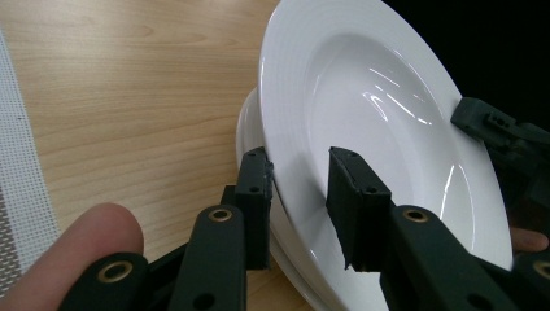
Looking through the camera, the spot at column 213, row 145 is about 196 mm away.
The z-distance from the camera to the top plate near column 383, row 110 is 206 mm.
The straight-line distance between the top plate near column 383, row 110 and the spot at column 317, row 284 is 147 mm.
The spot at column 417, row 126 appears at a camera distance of 213 mm.
